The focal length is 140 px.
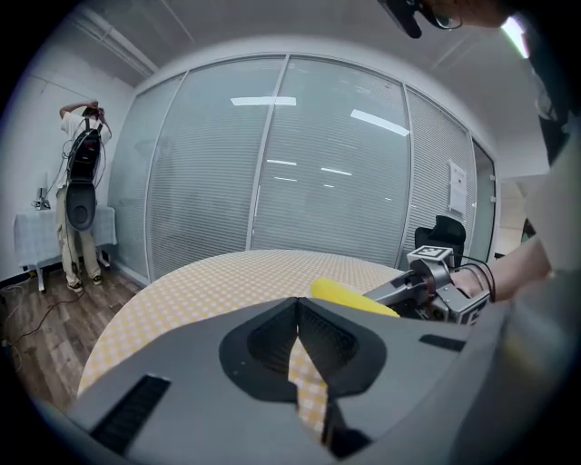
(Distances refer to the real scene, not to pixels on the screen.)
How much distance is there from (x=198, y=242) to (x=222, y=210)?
1.086 feet

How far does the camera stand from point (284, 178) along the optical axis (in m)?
0.850

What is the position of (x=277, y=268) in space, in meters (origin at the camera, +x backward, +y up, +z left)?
(-0.472, -0.130, 0.055)

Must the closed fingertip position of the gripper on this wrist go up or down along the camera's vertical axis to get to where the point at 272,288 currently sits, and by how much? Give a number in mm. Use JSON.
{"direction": "down", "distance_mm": 93}

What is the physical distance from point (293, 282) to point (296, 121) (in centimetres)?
100.3

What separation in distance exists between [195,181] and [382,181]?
1.351 m

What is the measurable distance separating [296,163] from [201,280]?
81.8cm

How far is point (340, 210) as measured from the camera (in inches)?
33.87

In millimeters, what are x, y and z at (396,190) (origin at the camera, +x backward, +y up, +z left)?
(-824, 298, -741)

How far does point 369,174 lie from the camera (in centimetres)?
82.3

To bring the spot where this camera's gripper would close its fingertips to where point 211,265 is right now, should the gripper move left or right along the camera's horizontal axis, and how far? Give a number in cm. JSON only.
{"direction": "left", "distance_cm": 27.0}

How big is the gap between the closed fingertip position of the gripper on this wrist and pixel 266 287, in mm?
257

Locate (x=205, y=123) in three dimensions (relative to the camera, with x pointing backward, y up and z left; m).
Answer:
(-0.804, 0.861, 0.690)

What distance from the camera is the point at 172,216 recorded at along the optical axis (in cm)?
90.0

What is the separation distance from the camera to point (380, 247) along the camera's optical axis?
2.873 ft

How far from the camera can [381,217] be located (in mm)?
852

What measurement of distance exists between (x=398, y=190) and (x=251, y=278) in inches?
42.72

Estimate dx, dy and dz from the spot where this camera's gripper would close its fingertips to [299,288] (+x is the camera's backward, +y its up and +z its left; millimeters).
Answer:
(-250, -102, -9)

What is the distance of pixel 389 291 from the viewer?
17.3cm

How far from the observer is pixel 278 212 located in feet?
2.880

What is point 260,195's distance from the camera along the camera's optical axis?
2.849 feet

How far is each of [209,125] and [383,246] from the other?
1.599 m
